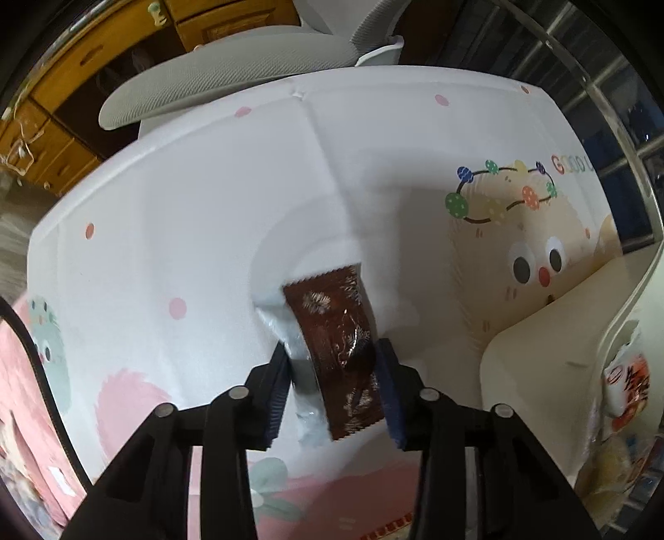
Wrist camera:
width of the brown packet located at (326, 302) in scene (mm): 29
